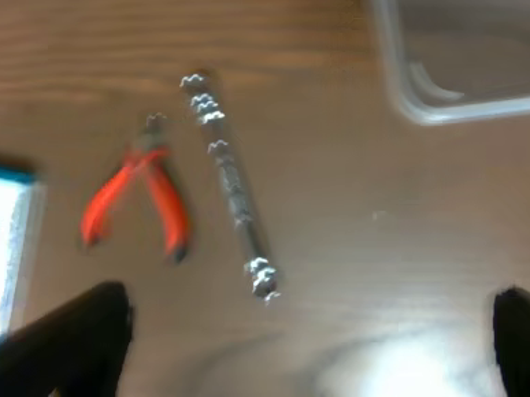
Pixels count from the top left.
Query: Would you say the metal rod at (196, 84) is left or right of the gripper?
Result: Left
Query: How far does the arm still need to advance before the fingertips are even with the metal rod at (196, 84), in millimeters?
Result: 243 mm
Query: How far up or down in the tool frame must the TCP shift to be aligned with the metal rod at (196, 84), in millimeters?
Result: 27 mm down
